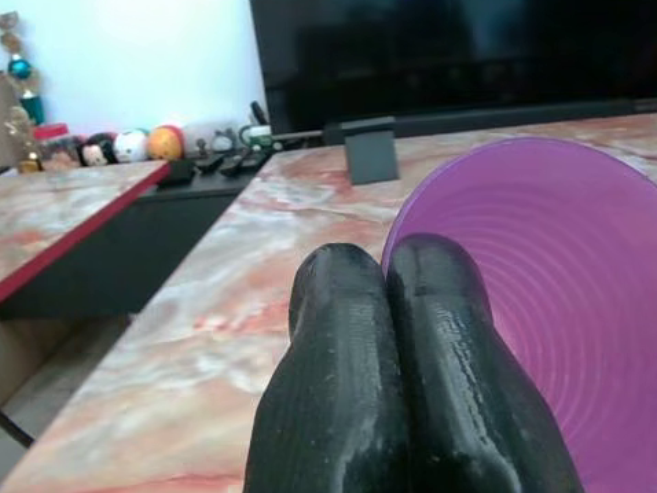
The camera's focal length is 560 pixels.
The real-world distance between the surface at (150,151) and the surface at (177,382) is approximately 144 cm.
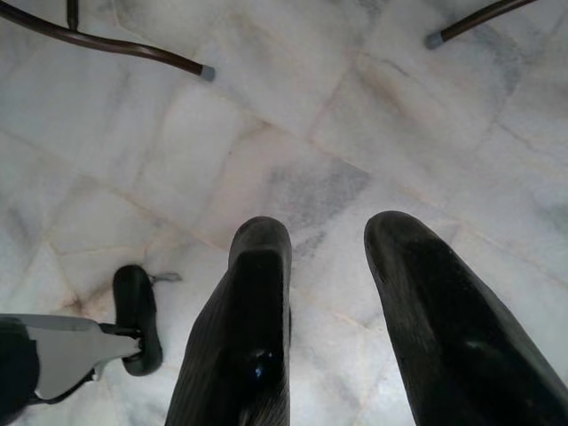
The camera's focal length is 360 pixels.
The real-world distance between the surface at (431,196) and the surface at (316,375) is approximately 38 cm.
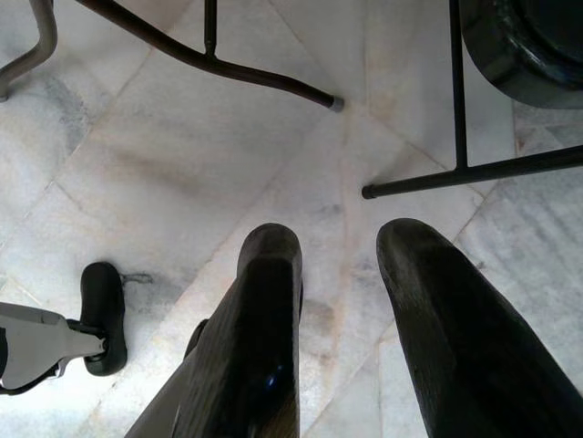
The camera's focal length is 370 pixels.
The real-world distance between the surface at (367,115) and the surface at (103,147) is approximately 47 cm.
